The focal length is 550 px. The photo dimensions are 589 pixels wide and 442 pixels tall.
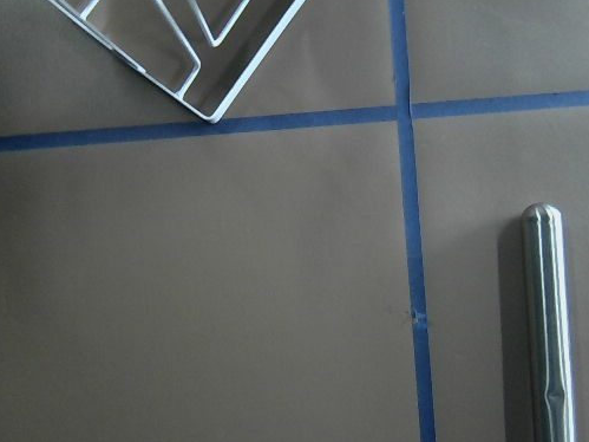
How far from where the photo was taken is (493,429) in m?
0.346

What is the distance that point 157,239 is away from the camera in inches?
14.09

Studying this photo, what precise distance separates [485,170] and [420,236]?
0.194 feet

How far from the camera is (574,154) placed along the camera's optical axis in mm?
347

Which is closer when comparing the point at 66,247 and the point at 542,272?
the point at 542,272

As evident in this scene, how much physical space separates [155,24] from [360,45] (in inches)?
5.17

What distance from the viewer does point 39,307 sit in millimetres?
361

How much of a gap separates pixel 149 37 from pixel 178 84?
0.116ft

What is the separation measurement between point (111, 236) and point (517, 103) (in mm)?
275

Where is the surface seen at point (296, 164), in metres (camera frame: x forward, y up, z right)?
(0.355, 0.036, 0.002)

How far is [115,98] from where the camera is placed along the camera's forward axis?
1.180ft

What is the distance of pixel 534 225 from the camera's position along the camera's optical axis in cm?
34.2

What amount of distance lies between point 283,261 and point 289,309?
31 millimetres

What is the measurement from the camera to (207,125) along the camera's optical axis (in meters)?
0.357

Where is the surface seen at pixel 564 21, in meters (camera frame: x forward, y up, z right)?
(0.349, 0.127, 0.172)

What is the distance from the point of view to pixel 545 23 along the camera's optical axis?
349 millimetres

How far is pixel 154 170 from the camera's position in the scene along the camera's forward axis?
359 millimetres

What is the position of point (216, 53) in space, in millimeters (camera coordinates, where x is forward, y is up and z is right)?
(356, 106, -49)

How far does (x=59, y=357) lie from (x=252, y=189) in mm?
166
